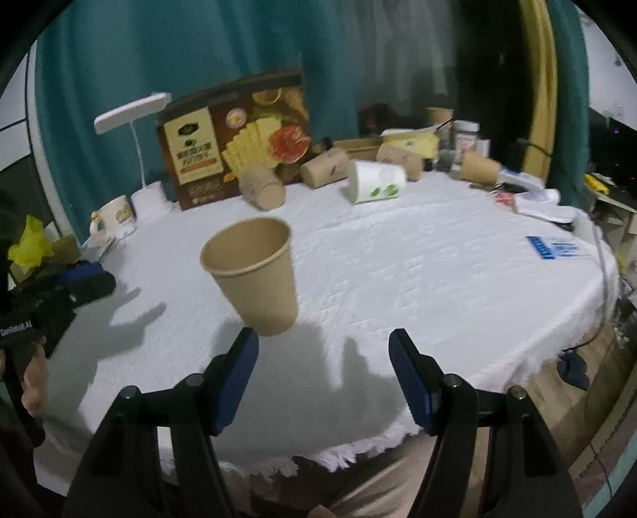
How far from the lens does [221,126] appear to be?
40.6 cm

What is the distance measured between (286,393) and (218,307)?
12.5 centimetres

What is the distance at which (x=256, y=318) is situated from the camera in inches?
7.43

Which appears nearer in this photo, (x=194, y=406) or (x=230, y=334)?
(x=194, y=406)

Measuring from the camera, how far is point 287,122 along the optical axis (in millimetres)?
429

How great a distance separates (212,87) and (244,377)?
51.5 centimetres

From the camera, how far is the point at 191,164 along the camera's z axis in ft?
1.448

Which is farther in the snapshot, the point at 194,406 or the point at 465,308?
the point at 465,308

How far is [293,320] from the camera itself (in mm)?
211

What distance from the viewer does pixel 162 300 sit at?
258mm

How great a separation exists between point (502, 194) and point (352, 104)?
40.2cm

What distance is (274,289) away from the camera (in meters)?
0.174

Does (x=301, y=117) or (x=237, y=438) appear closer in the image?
(x=237, y=438)

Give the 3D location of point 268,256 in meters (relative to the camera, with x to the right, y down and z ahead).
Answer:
(-0.047, -0.009, 0.214)

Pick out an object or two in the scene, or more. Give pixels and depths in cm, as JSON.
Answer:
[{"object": "brown paper cup", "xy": [255, 275], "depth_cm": 15.7}, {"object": "table", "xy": [438, 255], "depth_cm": 25.9}]

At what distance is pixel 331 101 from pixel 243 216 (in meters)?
0.355

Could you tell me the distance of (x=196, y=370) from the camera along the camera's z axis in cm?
18.0

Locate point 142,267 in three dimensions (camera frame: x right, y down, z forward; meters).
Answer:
(-0.298, 0.001, 0.328)
